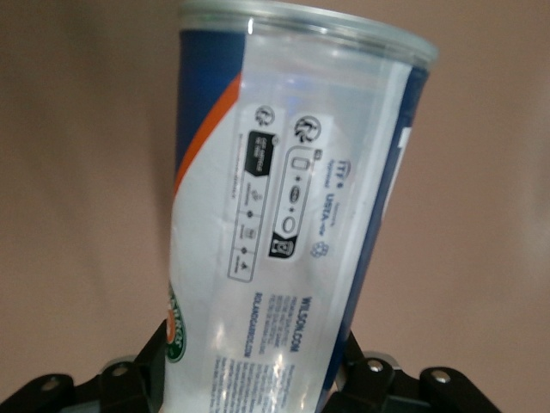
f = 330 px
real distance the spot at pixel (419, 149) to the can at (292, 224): 26.8 cm
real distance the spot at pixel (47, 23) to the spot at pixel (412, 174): 33.2 cm
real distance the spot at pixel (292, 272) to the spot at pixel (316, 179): 2.8 cm
